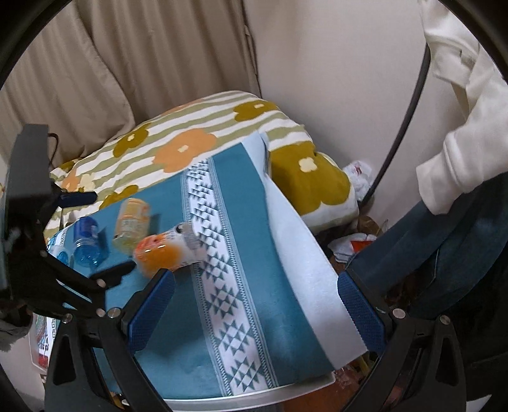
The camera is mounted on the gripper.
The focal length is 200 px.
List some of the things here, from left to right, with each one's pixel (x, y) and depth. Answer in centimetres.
- clear orange bottle: [132, 225]; 25.1 cm
- floral striped blanket: [163, 145]; 79.0 cm
- teal patterned tablecloth: [234, 322]; 21.0 cm

